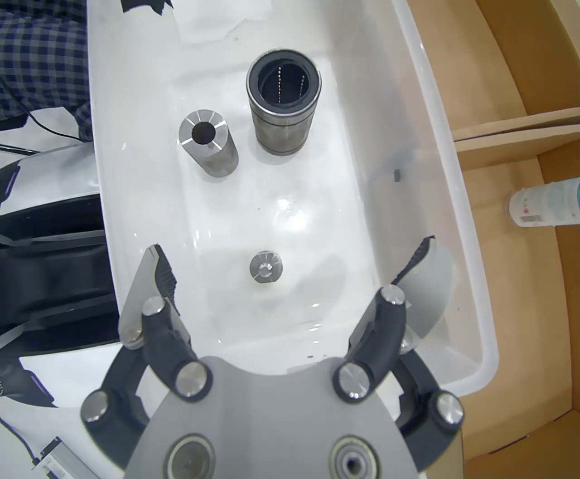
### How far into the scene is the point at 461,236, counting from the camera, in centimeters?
11.3 centimeters

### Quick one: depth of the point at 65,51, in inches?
11.6 inches

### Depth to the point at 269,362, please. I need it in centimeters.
20.3 centimeters

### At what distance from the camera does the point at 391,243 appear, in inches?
7.3 inches

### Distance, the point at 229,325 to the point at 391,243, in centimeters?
16.7 centimeters

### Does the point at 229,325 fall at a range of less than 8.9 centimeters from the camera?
no

